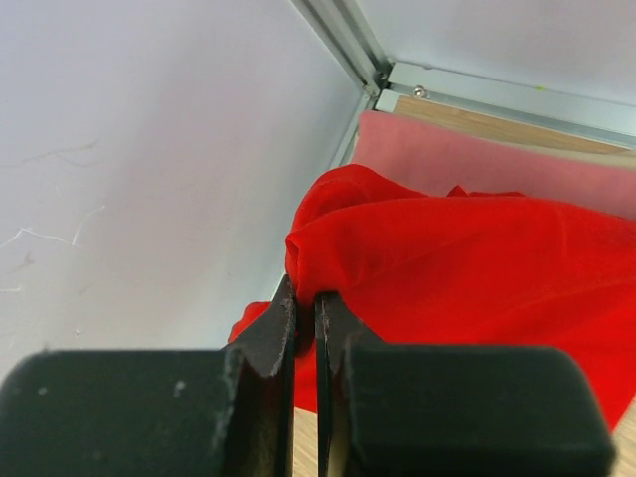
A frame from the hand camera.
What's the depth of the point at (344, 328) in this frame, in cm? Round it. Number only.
10
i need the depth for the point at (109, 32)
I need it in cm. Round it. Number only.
21
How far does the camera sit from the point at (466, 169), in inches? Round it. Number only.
11
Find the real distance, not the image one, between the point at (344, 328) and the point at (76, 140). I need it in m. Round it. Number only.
0.20
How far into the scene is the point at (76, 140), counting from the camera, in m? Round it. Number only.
0.22
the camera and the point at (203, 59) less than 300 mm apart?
Yep
